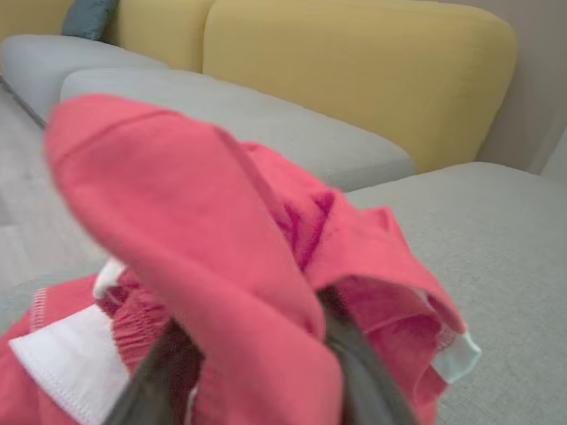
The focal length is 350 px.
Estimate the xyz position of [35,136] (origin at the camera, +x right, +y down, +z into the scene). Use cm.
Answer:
(-119.0, -36.5, 160.1)

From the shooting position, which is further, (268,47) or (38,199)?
(268,47)

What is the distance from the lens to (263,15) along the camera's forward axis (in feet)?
4.305

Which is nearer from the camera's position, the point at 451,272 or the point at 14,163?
the point at 451,272

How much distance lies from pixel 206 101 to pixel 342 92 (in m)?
0.439

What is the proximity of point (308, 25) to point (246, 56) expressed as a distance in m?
0.341

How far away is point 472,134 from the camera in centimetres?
98.8

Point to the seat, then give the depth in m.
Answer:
(546, 310), 0.320 m

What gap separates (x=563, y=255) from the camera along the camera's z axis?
422mm

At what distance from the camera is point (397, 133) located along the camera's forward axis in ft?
3.310

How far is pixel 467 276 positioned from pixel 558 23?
3.206ft

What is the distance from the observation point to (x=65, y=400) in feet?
0.461

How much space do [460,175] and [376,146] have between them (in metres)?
0.212

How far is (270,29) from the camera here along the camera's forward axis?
1299mm

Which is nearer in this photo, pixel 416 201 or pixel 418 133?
pixel 416 201

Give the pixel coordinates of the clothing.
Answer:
(202, 219)

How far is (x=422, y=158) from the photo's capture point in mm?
972

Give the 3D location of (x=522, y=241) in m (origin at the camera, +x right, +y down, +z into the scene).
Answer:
(0.285, 0.036, 0.436)

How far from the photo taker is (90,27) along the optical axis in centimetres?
207.5
